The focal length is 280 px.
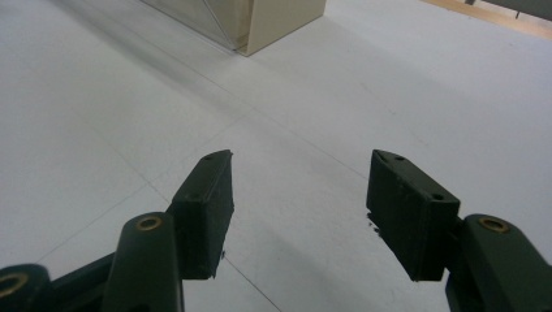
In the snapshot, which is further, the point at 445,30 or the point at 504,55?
the point at 445,30

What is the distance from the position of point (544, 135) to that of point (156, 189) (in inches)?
11.17

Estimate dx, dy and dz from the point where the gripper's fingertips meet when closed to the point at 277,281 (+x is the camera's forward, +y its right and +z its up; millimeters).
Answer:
(26, -8, -55)

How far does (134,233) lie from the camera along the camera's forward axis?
0.064 metres

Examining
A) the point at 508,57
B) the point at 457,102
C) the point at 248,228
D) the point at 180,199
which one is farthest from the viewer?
the point at 508,57

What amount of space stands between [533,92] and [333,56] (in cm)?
17.8

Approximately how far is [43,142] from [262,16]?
19.1cm

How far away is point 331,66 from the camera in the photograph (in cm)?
25.7

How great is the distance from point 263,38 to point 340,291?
0.219m

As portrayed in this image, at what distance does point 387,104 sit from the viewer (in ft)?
0.747

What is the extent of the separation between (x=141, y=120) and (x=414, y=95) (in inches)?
8.58

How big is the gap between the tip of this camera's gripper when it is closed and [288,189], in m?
0.062

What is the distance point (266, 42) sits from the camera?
26.8 cm

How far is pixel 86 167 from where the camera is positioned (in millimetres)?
175

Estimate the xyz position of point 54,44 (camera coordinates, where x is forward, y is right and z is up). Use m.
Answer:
(0.260, -0.205, 0.103)

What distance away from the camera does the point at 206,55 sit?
259 mm

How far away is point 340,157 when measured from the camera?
19.0 centimetres

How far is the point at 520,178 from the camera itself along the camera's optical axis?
188mm

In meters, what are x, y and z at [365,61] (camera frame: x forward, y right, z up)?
(0.266, 0.084, 0.089)

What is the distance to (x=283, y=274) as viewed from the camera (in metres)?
0.141

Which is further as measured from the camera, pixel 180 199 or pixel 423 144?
pixel 423 144

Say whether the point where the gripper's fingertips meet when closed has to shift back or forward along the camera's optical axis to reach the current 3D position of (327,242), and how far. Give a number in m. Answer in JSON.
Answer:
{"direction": "forward", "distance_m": 0.040}

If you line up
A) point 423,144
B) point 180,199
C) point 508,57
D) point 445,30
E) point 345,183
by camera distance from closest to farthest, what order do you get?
point 180,199 → point 345,183 → point 423,144 → point 508,57 → point 445,30

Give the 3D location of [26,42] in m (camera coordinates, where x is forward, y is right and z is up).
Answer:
(0.261, -0.231, 0.105)

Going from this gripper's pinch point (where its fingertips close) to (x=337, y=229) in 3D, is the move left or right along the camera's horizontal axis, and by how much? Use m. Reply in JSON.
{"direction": "right", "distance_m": 0.026}

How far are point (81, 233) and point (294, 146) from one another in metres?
0.133
